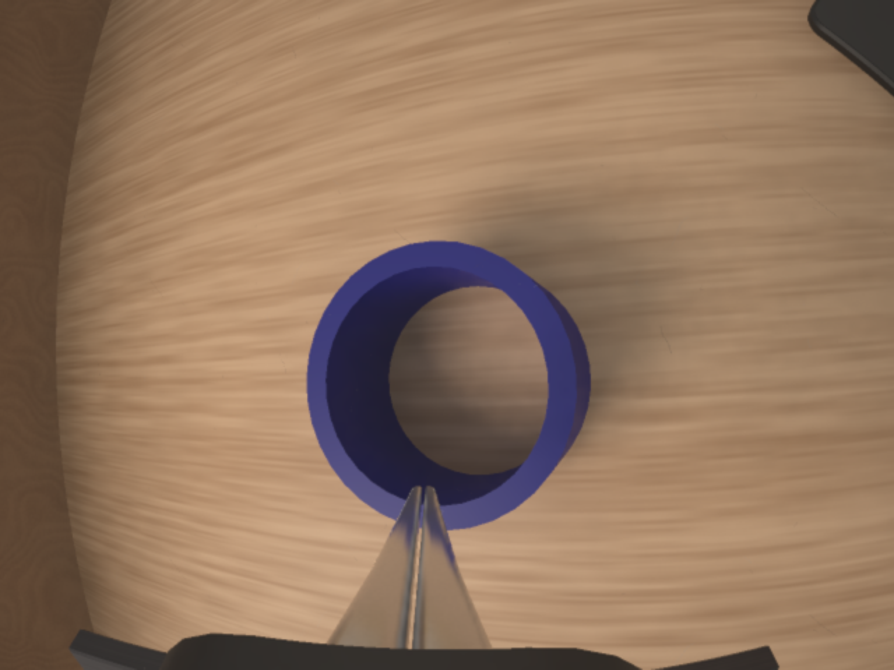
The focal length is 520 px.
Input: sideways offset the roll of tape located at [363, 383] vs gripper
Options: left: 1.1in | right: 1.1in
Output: left: 1.1in
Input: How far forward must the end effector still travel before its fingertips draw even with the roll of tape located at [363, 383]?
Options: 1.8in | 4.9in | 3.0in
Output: 3.0in
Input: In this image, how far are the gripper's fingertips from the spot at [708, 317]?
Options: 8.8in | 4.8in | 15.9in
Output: 4.8in
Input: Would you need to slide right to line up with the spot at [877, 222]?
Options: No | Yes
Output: Yes
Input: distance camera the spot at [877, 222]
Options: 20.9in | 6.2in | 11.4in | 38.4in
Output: 6.2in
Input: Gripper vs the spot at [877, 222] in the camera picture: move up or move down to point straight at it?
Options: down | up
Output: up
